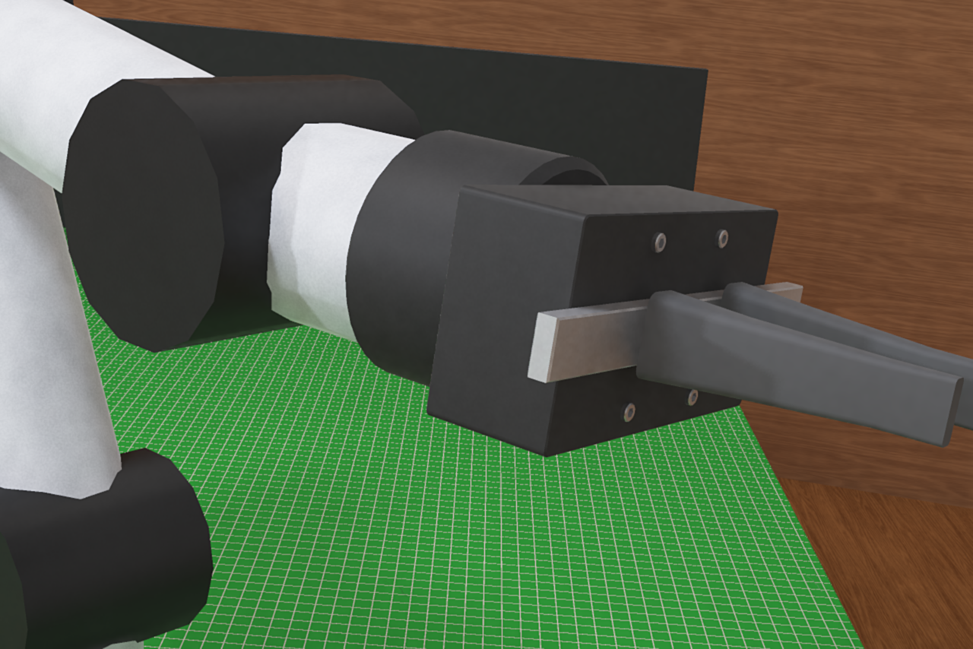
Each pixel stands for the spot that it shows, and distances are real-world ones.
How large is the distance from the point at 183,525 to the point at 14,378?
0.092 metres

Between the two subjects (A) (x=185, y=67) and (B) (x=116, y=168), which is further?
(A) (x=185, y=67)

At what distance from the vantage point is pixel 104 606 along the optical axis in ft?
1.894

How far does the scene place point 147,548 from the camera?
59.2 centimetres

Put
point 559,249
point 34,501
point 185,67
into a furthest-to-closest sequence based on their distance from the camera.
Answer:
1. point 34,501
2. point 185,67
3. point 559,249

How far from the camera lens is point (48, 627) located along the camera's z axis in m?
0.559

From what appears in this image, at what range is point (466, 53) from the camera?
1755 mm

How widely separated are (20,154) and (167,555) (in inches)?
7.04

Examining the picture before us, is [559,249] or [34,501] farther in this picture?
[34,501]

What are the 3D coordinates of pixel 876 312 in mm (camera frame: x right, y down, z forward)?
(809, -24, 3009)

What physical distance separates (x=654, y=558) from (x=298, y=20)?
2.389 m

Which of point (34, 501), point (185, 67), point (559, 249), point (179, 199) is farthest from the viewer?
point (34, 501)

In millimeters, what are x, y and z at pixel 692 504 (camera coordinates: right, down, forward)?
(154, 135, 1086)

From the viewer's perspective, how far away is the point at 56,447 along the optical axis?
1.920 ft

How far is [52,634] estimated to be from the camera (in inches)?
22.16

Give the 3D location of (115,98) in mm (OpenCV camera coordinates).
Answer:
(-110, -67, 431)

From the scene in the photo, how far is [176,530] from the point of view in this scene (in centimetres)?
60.3

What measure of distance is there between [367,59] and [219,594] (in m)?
1.004

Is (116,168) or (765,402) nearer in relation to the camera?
(765,402)

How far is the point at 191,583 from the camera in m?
0.610

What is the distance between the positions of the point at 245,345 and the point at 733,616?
0.636 meters

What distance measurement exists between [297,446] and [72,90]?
26.38 inches

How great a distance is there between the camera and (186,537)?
23.85 inches
